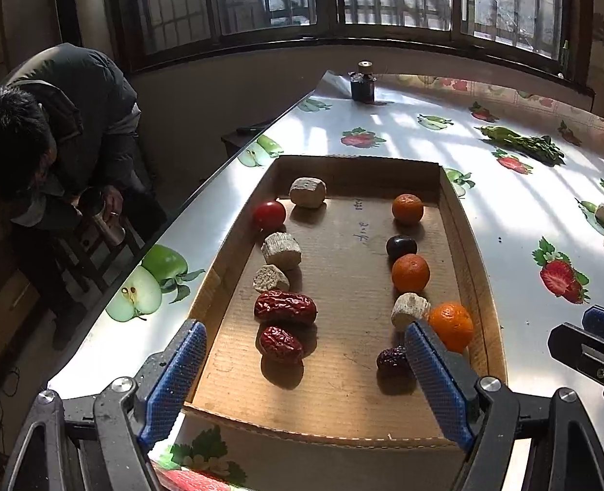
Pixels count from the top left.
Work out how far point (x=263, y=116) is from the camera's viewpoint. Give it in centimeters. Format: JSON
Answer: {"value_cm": 144.3}
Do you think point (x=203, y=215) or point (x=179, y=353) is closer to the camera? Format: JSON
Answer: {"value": "point (x=179, y=353)"}
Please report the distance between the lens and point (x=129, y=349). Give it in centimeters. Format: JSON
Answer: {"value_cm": 20.1}
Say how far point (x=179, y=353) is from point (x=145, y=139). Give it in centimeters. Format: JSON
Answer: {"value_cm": 207.2}
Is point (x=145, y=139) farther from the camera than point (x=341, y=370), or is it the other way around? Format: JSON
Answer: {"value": "point (x=145, y=139)"}
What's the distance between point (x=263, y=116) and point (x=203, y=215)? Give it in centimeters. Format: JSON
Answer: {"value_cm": 130.5}
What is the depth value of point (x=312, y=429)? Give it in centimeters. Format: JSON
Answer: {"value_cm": 16.0}
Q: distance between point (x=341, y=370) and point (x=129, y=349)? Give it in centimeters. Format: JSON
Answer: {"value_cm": 16.5}
